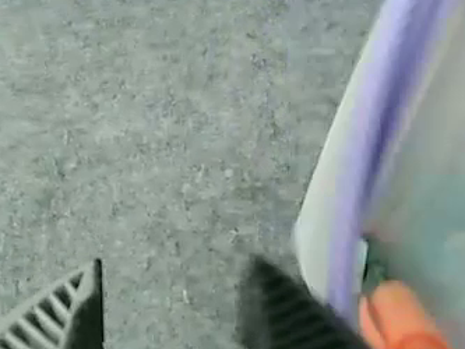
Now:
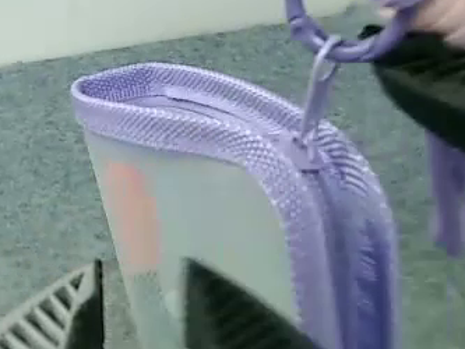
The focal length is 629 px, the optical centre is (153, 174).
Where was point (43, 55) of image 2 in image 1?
out of view
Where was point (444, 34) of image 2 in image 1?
out of view
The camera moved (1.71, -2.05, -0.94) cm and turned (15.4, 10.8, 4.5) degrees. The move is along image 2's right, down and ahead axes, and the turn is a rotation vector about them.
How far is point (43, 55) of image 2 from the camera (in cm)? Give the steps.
Same point in image 1: out of view, so can't triangulate
Estimated depth ≈ 54.1 cm
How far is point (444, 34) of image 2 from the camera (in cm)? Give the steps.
Same point in image 1: out of view, so can't triangulate
Estimated depth ≈ 11.1 cm
